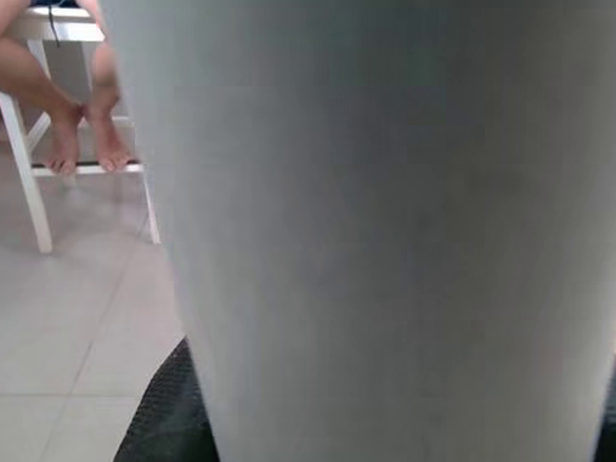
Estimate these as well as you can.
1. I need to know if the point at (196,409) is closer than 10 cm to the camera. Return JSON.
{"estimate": true}
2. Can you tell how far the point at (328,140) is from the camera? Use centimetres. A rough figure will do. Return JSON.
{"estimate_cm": 5}
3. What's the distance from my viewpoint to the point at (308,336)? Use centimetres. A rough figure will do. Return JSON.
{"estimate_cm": 6}
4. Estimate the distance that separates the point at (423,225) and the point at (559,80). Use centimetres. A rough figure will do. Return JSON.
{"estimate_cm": 2}
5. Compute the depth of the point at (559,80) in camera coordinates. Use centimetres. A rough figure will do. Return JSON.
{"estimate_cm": 4}
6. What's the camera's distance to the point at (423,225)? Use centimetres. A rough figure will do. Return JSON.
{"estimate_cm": 5}
